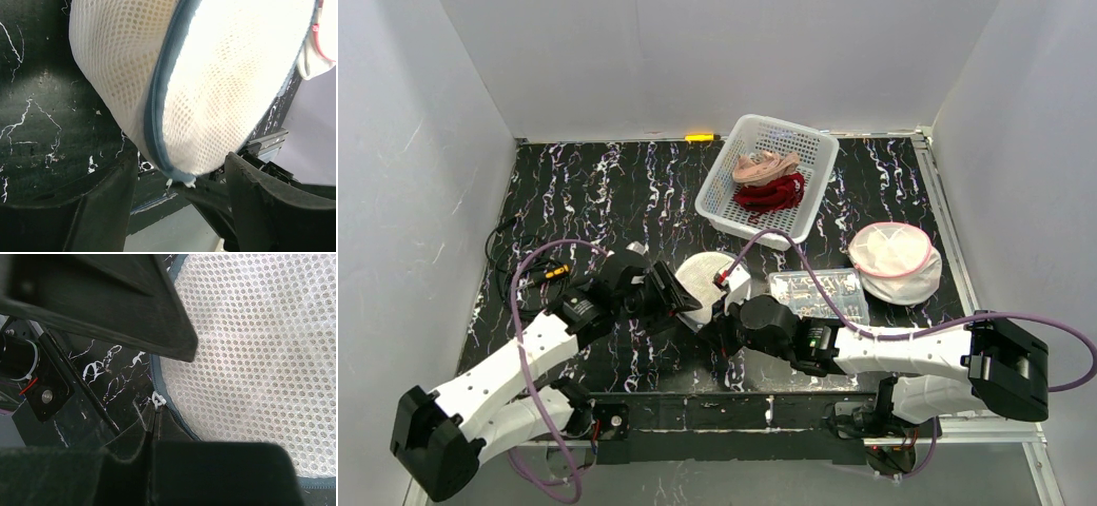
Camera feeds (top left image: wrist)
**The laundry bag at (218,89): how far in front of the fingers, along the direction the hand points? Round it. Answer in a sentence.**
The axial distance from the jaws to the laundry bag at (218,89) is 0.04 metres.

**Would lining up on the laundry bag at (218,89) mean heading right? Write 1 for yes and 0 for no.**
1

